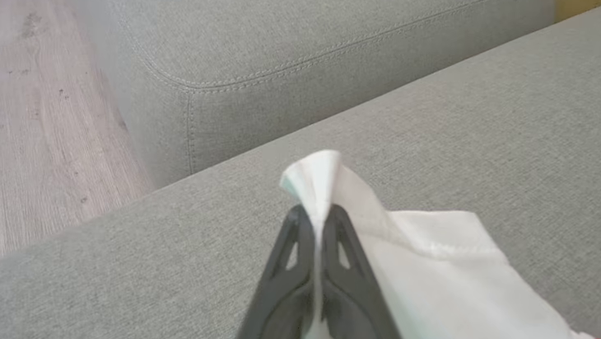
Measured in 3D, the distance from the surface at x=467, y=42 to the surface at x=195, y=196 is 37.9 centimetres.
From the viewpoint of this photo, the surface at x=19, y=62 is 100.2 centimetres away.
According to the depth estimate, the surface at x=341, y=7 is 42.4 centimetres from the camera.
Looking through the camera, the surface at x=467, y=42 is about 46.7 centimetres away.
